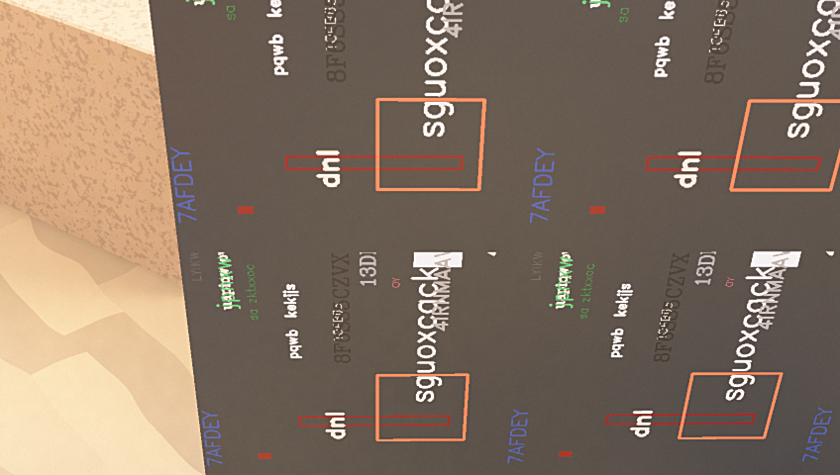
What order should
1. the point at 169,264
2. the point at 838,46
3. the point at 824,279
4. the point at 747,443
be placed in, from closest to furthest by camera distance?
the point at 838,46, the point at 824,279, the point at 747,443, the point at 169,264

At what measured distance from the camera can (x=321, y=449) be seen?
255 mm

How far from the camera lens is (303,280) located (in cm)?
22.8

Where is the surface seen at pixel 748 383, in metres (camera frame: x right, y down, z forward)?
(0.066, 0.029, 0.247)

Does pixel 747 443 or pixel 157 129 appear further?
pixel 157 129

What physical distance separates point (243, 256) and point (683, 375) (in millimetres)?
90

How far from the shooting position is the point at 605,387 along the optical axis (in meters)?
0.247

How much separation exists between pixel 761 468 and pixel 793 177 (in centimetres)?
7.5

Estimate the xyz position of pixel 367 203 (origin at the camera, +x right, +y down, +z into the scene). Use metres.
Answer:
(-0.009, -0.006, 0.218)

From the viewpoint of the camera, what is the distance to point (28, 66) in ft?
1.310

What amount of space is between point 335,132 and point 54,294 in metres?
0.231

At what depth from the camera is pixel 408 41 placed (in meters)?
0.199

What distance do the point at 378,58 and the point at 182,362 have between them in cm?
20.7

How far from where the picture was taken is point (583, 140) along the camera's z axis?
0.211 m

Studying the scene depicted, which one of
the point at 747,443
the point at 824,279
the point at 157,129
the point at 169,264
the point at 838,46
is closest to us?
the point at 838,46

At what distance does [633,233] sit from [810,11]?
0.050m

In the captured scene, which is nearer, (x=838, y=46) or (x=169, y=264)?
(x=838, y=46)

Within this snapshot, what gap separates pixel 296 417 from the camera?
249 millimetres

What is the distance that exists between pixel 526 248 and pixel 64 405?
0.646ft

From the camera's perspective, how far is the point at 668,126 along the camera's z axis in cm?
21.0

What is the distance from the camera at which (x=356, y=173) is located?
21.4cm

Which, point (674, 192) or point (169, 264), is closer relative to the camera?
point (674, 192)

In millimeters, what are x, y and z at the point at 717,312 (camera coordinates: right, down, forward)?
(57, 14, 236)
